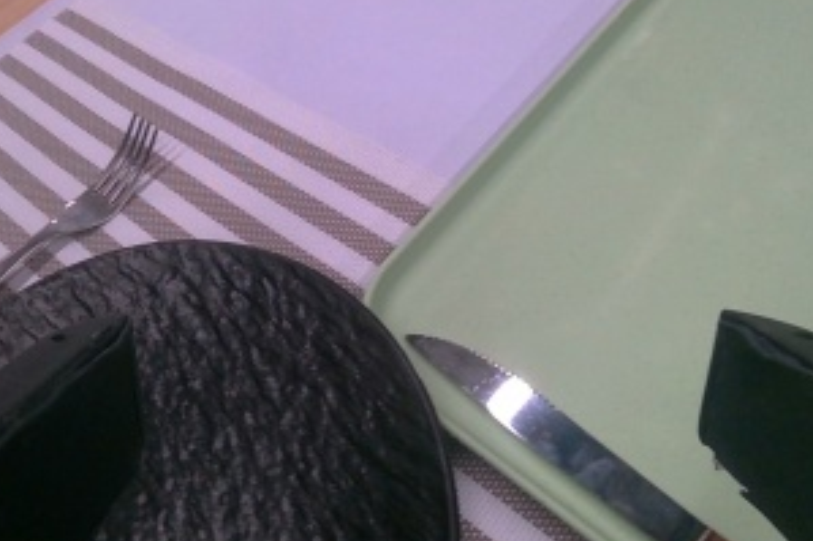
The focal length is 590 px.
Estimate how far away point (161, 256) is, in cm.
22.8
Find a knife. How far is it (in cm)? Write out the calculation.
Pixel: (520, 409)
Edge pixels: (604, 502), (630, 468)
Apparent span = sqrt((630 - 604)^2 + (502 - 468)^2) = 43 px
Physical span: about 1.4 cm
Depth = focal length * physical span / apparent span = 590 * 1.4 / 43 = 19.2 cm
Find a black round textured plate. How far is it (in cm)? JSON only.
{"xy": [281, 523], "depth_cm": 18.3}
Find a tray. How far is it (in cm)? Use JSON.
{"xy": [705, 183], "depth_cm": 22.5}
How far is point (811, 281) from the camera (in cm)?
20.0
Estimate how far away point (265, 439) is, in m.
0.196
